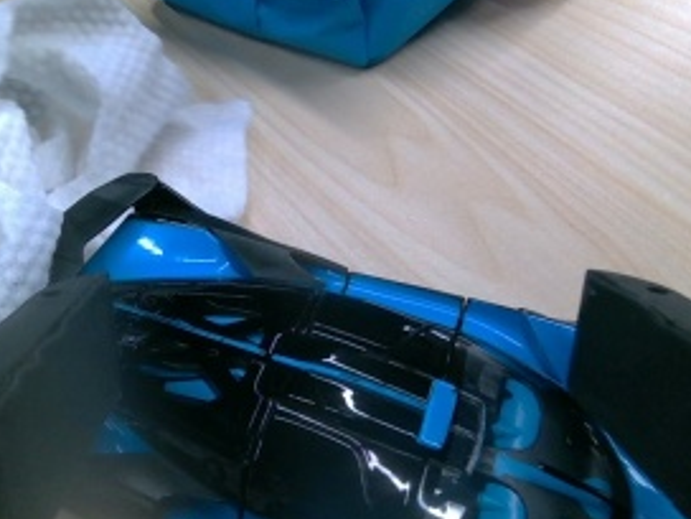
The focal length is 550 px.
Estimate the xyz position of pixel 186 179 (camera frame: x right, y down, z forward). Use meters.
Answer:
(-0.050, -0.025, 0.169)

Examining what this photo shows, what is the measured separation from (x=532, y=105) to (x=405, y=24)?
5.3 cm

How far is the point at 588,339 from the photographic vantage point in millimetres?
88

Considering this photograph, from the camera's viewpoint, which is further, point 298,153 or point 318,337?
point 298,153

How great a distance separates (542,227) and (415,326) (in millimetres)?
72

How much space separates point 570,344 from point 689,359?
1.32 inches

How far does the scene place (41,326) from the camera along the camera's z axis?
0.064 meters

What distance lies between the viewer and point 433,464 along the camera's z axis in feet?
0.277

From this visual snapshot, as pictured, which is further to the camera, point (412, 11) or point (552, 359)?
point (412, 11)

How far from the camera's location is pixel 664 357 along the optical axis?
0.075 m

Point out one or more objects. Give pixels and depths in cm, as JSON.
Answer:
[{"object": "blue toy car", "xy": [326, 410], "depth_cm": 8.8}]

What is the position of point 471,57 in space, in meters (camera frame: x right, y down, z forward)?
(0.045, -0.074, 0.208)

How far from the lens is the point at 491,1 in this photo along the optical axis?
23.2 cm

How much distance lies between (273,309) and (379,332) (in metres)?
0.020

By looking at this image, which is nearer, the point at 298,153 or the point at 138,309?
the point at 138,309

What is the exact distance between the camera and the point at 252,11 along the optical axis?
0.666ft

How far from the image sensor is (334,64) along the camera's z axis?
20.8 cm

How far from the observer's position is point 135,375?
3.87 inches
